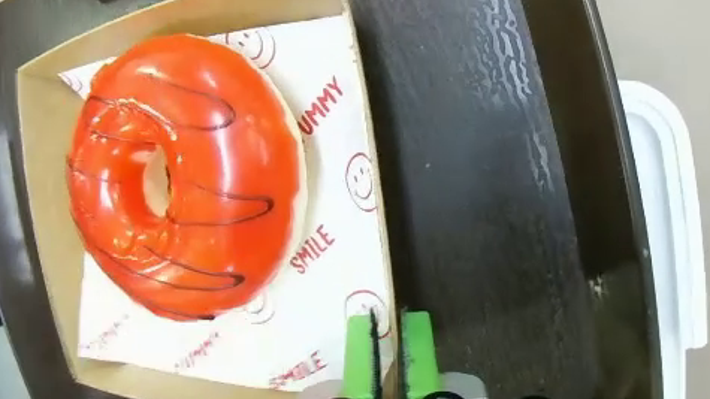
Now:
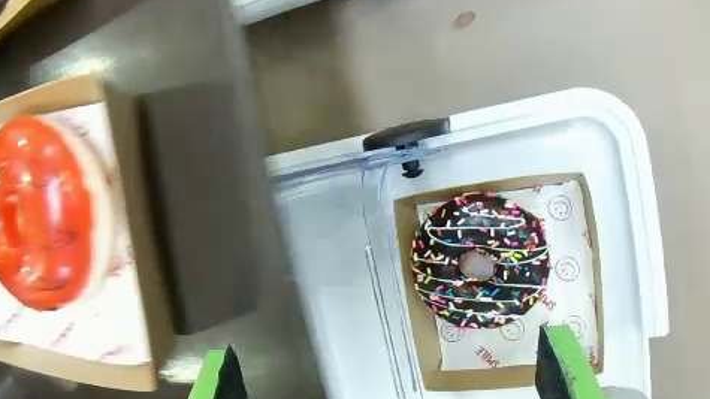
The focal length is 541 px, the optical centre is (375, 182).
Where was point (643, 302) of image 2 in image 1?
[682, 312]
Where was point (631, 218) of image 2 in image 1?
[672, 223]
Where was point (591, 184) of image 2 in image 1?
hidden
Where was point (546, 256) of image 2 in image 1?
hidden
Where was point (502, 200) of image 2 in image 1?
hidden
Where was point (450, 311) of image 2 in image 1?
hidden
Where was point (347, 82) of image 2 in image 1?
hidden
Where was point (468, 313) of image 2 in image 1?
hidden
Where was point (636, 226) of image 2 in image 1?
[677, 231]
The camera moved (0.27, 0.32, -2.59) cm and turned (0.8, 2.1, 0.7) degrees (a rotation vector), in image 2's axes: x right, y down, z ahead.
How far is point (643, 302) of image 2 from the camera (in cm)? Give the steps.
Match in image 1: (682, 312)
Lens distortion: too large to triangulate
Depth ≈ 33.6 cm
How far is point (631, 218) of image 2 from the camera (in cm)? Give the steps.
Match in image 1: (672, 223)
Lens distortion: too large to triangulate
Depth ≈ 33.5 cm
